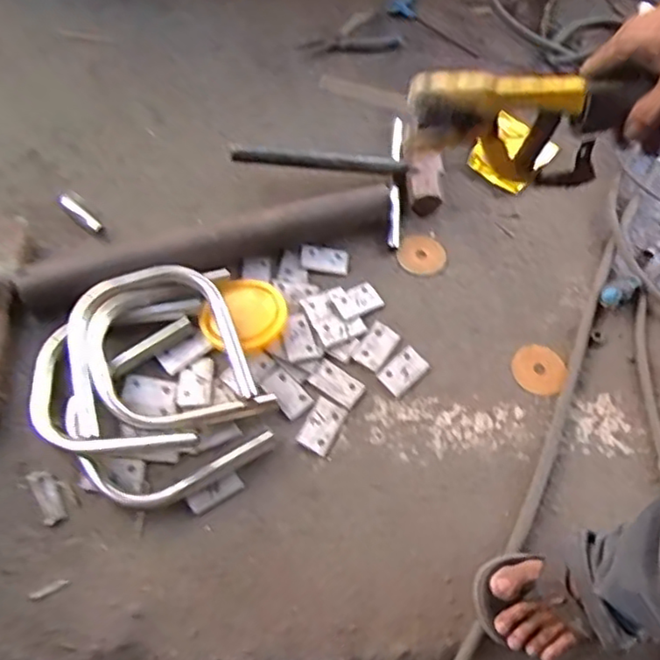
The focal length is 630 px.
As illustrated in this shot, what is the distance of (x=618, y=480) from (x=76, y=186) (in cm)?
89.7

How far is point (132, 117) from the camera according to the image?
3.502 ft

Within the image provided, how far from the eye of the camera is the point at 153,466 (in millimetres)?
781

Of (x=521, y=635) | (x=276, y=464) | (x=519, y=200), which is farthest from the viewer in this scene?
(x=519, y=200)

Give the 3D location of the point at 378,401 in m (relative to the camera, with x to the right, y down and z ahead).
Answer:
(0.065, 0.095, 0.845)

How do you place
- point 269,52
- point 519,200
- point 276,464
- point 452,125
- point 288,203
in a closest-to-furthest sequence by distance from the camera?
1. point 452,125
2. point 276,464
3. point 288,203
4. point 519,200
5. point 269,52

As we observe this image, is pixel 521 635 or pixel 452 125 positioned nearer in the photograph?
pixel 452 125

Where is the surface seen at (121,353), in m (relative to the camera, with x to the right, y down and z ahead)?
(-0.269, 0.030, 0.816)

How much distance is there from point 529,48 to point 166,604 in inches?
45.32

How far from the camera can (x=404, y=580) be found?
2.478 ft

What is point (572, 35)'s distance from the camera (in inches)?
51.46

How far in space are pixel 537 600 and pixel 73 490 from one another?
0.56 metres

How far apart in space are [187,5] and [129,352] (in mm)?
756

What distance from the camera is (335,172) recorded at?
979 mm

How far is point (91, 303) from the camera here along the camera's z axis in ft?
2.68

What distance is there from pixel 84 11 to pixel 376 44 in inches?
21.59

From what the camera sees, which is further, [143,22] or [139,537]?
[143,22]

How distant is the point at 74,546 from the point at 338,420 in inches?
13.65

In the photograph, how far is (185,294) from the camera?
2.814 feet

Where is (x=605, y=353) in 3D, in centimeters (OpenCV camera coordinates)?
(39.1, 3.3, 90.1)

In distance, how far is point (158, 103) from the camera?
1084 mm

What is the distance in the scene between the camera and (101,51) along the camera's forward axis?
1137 millimetres

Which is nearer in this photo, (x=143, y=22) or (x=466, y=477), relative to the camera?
(x=466, y=477)
